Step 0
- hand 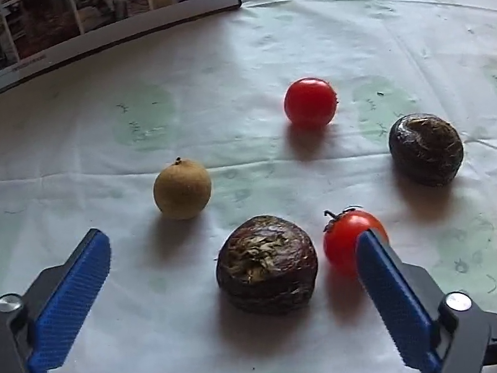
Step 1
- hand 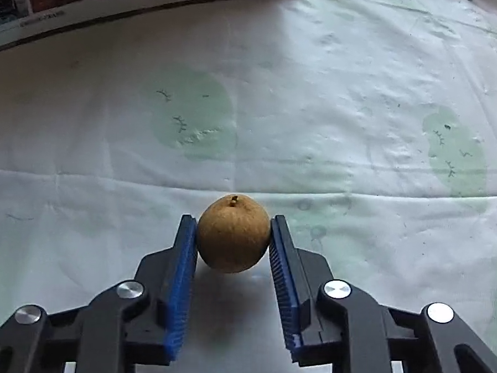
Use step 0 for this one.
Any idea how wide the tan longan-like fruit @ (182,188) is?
0.028 m
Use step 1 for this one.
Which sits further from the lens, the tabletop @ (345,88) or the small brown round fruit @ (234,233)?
the tabletop
